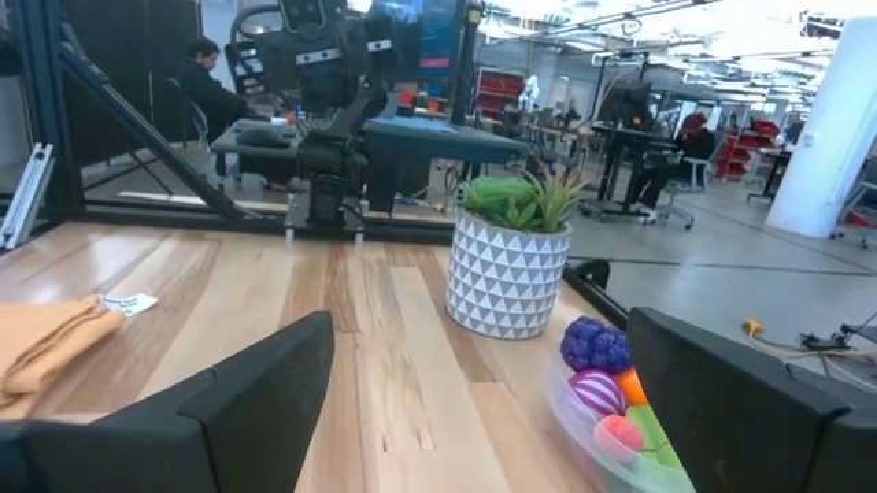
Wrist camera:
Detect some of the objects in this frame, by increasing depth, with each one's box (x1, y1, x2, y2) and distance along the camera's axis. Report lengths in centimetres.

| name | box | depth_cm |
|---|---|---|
| pink toy ball | [593, 415, 644, 463] | 29.1 |
| clear plastic bowl | [547, 352, 695, 493] | 31.1 |
| orange folded cloth | [0, 296, 125, 419] | 32.8 |
| pink toy ball | [569, 370, 626, 420] | 33.4 |
| purple toy cauliflower | [560, 316, 633, 375] | 35.8 |
| patterned plant pot | [445, 210, 571, 340] | 46.6 |
| green succulent plant | [462, 166, 584, 233] | 48.8 |
| office chair | [658, 147, 719, 231] | 513.5 |
| red storage bin | [752, 121, 780, 137] | 519.3 |

